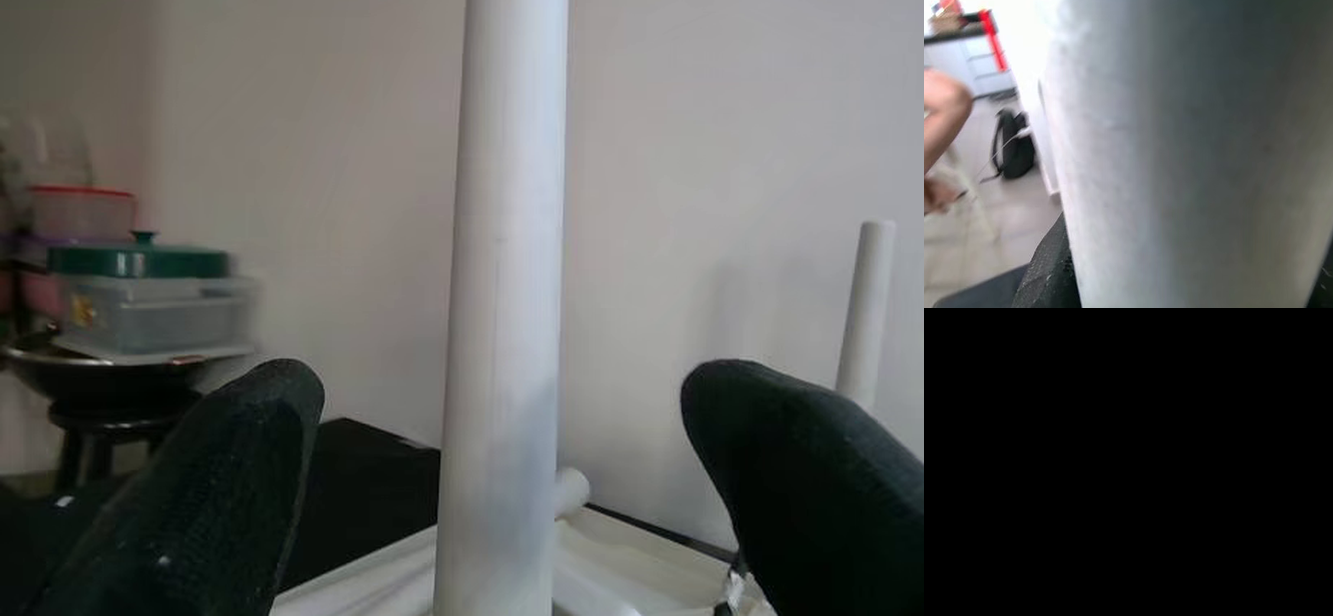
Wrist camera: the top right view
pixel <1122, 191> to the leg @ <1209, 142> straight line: 1.8 cm.
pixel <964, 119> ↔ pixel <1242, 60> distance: 105.2 cm.
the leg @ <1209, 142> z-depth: 4.6 cm.
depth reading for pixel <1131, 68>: 4.5 cm.
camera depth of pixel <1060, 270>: 6.5 cm.
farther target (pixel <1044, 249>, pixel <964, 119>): Pixel <964, 119>.
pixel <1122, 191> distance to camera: 5.3 cm.
